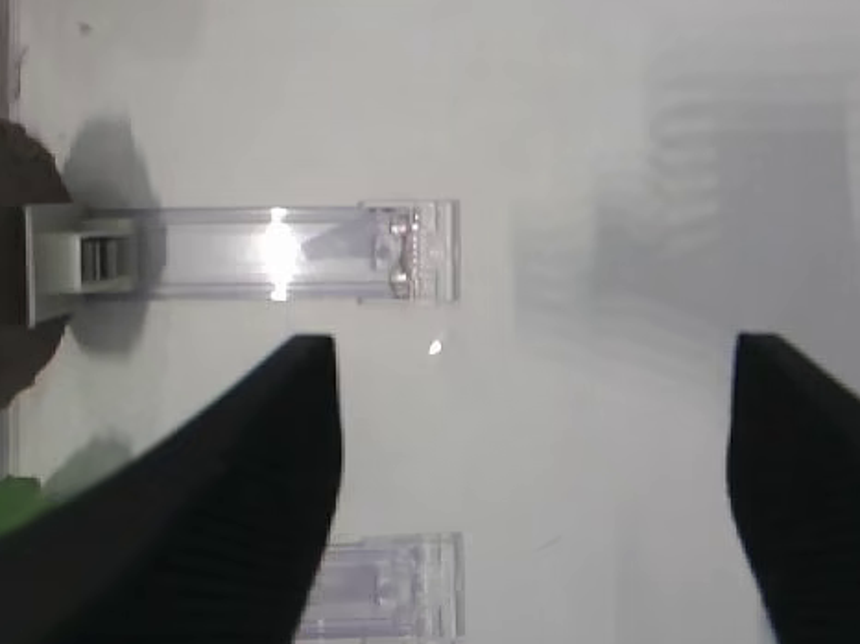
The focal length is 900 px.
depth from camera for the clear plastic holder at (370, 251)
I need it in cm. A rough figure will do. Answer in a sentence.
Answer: From the viewpoint of this photo, the clear plastic holder at (370, 251) is 34 cm away.
